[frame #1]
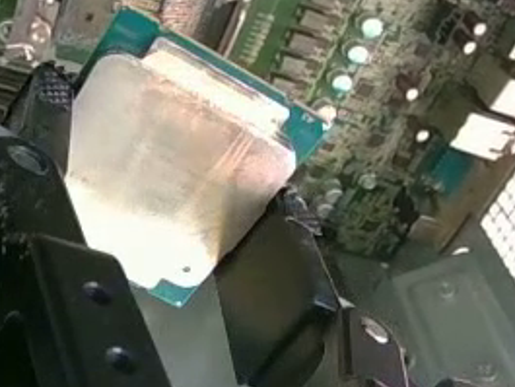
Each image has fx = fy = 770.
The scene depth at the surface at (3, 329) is 8.4 centimeters.
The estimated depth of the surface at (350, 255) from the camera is 39.7 centimeters.
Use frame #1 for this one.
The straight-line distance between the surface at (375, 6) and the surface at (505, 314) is 13.0 centimeters.
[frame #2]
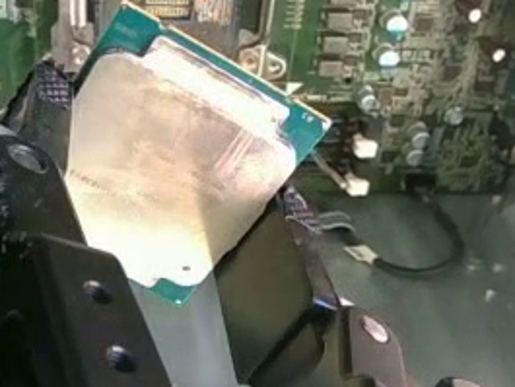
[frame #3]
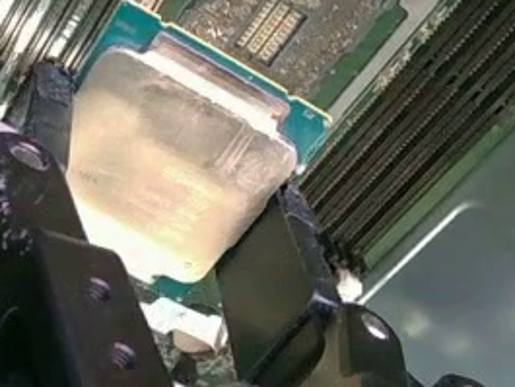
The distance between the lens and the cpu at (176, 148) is 14.0 centimeters.
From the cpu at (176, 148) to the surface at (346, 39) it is 11.8 centimeters.
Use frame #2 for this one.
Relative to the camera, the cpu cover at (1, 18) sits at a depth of 30.4 centimeters.
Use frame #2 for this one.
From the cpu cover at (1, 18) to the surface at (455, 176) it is 21.7 centimeters.
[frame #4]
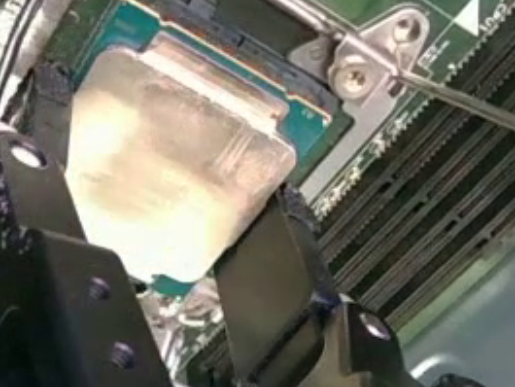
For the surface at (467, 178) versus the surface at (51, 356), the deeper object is the surface at (467, 178).
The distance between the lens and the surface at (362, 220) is 18.8 centimeters.
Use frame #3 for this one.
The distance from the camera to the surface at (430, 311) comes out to 27.0 centimeters.
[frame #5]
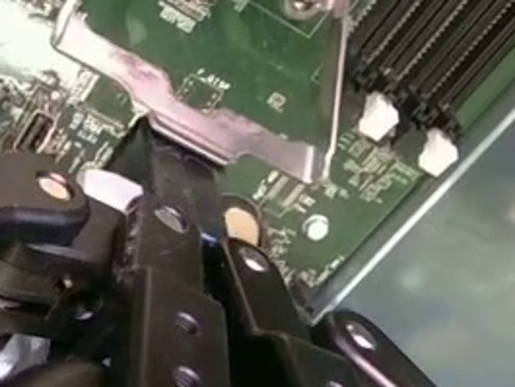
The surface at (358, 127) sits 22.1 centimeters from the camera.
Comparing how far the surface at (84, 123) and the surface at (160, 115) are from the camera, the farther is the surface at (84, 123).
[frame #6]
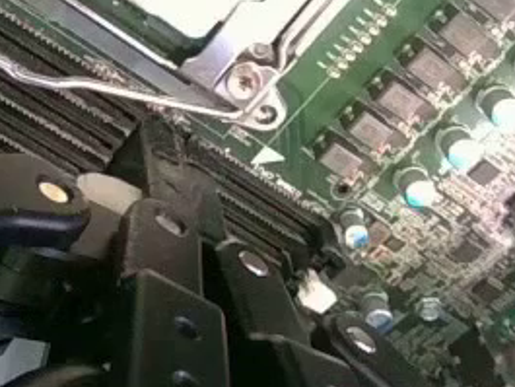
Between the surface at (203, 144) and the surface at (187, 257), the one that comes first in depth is the surface at (187, 257).
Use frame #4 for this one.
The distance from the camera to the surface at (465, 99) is 15.7 centimeters.
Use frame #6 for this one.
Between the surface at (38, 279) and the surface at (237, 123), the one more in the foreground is the surface at (38, 279).
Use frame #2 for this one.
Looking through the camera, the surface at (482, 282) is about 33.3 centimeters away.
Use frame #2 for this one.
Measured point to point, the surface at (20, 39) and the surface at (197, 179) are 19.7 centimeters apart.
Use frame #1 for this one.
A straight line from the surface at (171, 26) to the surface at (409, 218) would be 14.0 centimeters long.
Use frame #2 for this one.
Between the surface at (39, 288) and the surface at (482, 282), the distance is 27.8 centimeters.
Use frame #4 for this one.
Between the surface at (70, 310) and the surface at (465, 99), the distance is 10.3 centimeters.
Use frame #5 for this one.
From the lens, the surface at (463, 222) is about 22.7 centimeters away.
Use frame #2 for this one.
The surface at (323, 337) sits 12.1 centimeters from the camera.
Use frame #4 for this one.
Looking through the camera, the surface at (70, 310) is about 7.8 centimeters away.
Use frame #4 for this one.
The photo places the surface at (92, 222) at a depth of 14.7 centimeters.
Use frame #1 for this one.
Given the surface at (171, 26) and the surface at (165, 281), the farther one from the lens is the surface at (171, 26).
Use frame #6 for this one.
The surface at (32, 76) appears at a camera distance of 18.7 centimeters.
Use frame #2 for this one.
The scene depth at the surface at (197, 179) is 14.4 centimeters.
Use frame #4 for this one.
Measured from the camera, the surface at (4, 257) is 9.1 centimeters away.
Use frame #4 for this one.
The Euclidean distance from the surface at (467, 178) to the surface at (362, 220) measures 2.5 centimeters.
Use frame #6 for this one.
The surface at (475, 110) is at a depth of 20.9 centimeters.
